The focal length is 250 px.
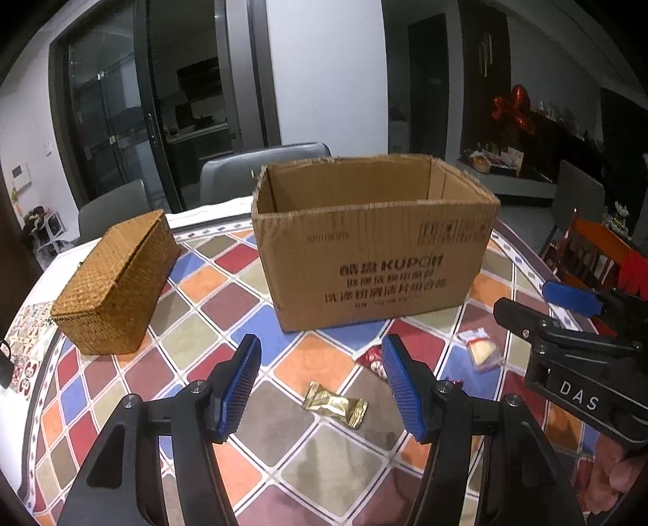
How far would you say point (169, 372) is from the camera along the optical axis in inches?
9.48

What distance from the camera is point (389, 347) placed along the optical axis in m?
0.109

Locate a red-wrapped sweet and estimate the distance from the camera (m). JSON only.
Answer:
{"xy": [372, 360], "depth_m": 0.229}

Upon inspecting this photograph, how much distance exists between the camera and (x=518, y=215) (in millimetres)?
1934

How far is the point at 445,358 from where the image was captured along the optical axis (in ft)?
0.774

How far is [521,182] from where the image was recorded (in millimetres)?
1784

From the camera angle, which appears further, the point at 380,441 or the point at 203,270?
the point at 203,270

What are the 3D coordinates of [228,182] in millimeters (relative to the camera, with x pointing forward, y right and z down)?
(603, -249, -248)

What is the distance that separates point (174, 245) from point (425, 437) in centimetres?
48.4

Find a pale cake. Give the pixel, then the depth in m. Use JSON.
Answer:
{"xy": [482, 350], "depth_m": 0.224}

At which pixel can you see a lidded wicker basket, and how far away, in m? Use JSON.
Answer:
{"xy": [117, 283], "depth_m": 0.239}

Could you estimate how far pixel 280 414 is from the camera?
0.207m

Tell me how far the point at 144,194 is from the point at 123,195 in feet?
0.304

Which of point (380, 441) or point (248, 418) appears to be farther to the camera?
point (248, 418)

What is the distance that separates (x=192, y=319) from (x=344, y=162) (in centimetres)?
28.9

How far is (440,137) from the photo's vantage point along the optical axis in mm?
2294

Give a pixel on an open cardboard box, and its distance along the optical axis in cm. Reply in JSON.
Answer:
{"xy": [372, 251], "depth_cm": 20.7}

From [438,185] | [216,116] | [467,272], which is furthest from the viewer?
[216,116]

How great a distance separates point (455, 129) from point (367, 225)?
2.628 meters

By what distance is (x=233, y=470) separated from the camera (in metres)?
0.162

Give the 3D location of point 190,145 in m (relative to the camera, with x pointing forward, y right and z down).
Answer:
(2.625, -1.721, -1.699)

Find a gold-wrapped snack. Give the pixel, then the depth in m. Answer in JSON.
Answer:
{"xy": [335, 404], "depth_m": 0.205}
